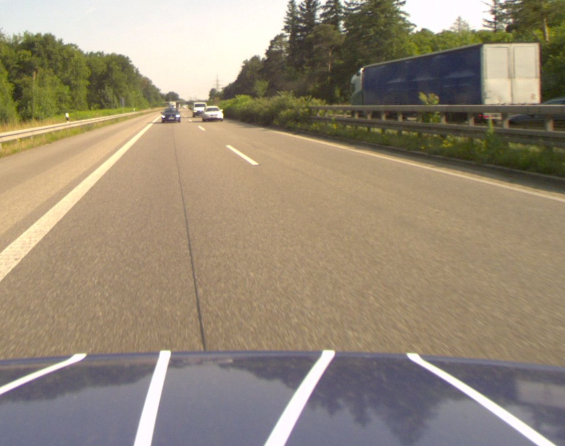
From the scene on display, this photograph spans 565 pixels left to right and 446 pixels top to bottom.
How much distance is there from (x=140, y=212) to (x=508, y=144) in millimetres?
8587

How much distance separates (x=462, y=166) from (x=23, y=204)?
9.71 metres

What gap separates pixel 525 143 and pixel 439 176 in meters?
2.04

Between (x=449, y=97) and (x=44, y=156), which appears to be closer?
(x=44, y=156)

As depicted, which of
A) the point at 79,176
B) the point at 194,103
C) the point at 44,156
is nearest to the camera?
the point at 79,176

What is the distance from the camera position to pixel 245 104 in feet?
140

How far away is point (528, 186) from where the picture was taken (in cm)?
1041

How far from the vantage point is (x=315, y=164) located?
13349 mm

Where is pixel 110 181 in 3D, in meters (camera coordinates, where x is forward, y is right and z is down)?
(10.48, -3.93, -0.86)

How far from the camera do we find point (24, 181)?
10.3 meters

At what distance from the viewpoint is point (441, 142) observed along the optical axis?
15.1m

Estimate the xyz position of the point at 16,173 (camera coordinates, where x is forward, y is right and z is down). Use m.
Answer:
(11.48, -6.95, -1.12)

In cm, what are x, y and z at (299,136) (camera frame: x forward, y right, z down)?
(2311, 61, -402)

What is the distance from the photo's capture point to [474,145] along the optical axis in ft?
41.4

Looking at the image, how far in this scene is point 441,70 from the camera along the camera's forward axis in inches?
1062

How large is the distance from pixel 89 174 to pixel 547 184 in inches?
373

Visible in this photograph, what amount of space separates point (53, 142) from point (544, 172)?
18430 millimetres

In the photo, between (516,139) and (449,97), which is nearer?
(516,139)

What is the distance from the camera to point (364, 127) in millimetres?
19908

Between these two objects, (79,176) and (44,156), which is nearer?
(79,176)

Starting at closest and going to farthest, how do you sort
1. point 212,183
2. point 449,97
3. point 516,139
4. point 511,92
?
point 212,183, point 516,139, point 511,92, point 449,97

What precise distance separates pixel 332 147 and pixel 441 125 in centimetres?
363

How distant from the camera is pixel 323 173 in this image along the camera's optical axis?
38.4 feet
